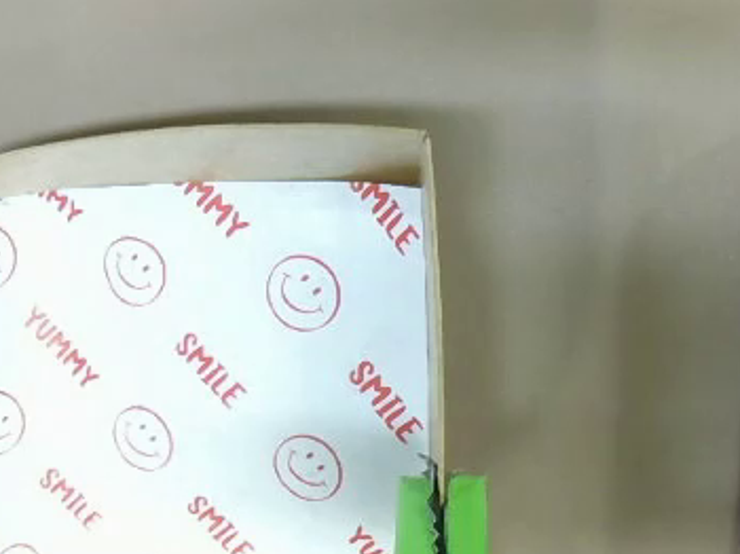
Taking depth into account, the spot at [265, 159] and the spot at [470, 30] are 5 centimeters apart.
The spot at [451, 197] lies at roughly 16 centimeters from the camera.
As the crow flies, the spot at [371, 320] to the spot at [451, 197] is 3 centimeters.
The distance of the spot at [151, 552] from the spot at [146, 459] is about 3 centimeters.
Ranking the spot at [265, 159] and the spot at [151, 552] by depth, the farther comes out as the spot at [151, 552].
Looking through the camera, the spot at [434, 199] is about 15 centimeters away.
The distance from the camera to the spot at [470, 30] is 15 centimeters.
